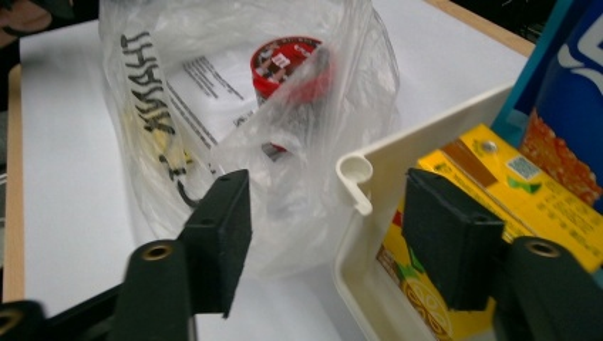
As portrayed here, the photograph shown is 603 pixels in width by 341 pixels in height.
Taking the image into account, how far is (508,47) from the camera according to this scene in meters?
0.353

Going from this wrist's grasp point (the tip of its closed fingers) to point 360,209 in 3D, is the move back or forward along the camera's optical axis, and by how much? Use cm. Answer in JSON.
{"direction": "forward", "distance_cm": 3.3}

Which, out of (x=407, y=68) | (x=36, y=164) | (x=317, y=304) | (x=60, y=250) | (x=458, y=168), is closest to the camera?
(x=458, y=168)

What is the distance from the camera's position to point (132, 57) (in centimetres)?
26.3

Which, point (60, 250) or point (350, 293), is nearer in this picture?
point (350, 293)

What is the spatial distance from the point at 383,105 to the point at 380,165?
2.01 inches

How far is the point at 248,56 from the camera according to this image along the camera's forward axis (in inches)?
14.27

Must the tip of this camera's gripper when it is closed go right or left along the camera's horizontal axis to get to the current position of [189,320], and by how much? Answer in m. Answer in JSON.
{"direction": "left", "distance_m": 0.027}

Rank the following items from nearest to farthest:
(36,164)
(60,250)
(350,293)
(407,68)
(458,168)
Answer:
(458,168) < (350,293) < (60,250) < (36,164) < (407,68)

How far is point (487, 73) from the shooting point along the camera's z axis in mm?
327

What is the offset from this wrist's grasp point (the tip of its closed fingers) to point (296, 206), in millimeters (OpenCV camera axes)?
(-12, 18, 118)

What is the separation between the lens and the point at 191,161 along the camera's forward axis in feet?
0.764

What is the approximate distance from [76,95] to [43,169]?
10.1cm

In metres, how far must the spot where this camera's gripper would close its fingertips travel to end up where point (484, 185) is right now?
0.062

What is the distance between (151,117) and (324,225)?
158mm

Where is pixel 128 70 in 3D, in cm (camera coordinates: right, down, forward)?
(-14.2, -8.4, 25.4)

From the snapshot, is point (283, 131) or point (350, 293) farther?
point (283, 131)

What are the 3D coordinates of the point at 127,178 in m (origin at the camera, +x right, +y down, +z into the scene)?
(-0.149, 0.006, 0.264)

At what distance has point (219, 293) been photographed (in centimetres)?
7.0

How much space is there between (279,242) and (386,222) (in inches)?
2.70

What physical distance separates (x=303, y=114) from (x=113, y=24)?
23.9cm

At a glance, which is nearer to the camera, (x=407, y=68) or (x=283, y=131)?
(x=283, y=131)

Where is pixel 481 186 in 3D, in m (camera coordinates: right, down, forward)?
(0.069, 0.006, 0.117)

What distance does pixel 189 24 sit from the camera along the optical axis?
0.324 m

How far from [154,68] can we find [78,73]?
0.170 meters

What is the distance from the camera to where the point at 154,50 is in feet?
0.874

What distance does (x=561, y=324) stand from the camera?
49 mm
